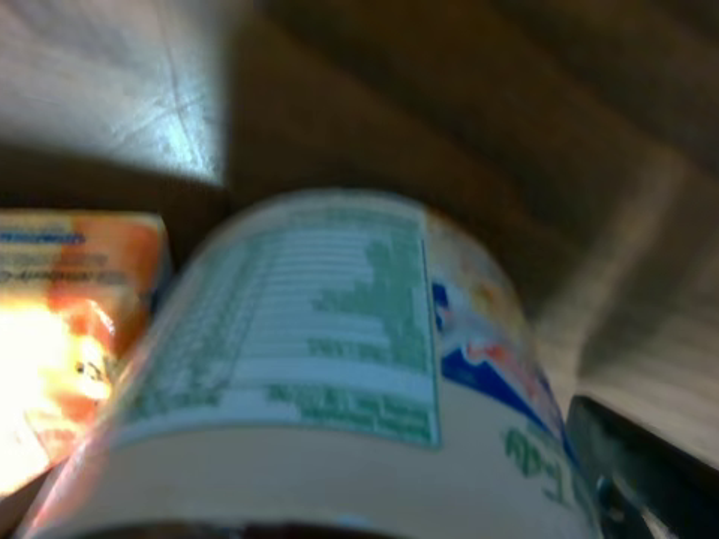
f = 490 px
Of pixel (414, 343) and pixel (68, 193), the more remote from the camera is pixel (68, 193).
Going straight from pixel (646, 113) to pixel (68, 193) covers 10 cm.
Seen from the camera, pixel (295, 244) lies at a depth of 7 cm.
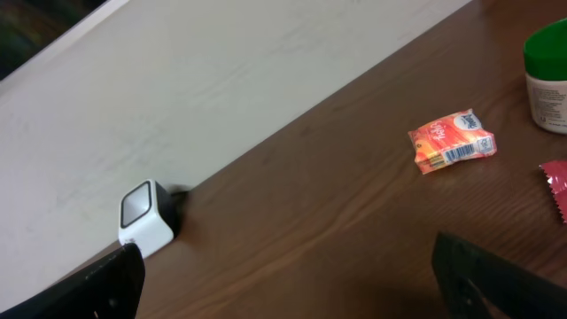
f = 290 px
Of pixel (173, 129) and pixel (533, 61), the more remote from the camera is pixel (173, 129).
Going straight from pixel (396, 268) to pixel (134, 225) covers 44 cm.
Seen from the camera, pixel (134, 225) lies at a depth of 50 cm.
